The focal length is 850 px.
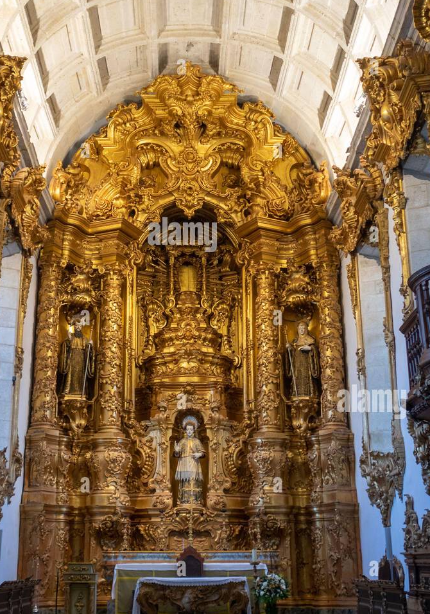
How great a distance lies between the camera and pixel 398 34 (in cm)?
1467

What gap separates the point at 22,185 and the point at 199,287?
6.45 meters

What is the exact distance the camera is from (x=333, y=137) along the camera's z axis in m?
21.3

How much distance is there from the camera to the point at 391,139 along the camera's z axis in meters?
15.2

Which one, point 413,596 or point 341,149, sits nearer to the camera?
point 413,596

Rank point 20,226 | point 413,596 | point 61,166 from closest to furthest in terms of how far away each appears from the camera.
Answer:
1. point 413,596
2. point 20,226
3. point 61,166

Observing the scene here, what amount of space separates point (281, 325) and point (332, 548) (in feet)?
18.7

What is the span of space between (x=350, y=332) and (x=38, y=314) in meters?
7.46

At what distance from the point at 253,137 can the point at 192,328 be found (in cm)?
530

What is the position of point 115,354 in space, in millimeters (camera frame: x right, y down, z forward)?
(-2464, 1168, 21083)

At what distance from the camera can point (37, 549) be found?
18.5 meters

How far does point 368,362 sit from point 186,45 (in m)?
9.37

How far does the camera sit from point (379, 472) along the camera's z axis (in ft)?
56.2

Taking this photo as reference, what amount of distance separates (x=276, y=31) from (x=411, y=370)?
36.7 feet

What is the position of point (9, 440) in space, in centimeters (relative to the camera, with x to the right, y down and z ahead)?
(-434, 282, 1807)

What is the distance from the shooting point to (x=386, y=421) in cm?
1837

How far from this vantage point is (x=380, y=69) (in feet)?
47.1

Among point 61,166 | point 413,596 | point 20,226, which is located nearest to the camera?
point 413,596

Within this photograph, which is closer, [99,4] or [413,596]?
[413,596]

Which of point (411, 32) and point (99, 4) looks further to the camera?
point (99, 4)

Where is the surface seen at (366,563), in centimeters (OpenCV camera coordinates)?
(322, 546, 1869)

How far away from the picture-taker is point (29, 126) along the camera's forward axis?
19619 millimetres

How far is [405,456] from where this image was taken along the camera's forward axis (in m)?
15.3
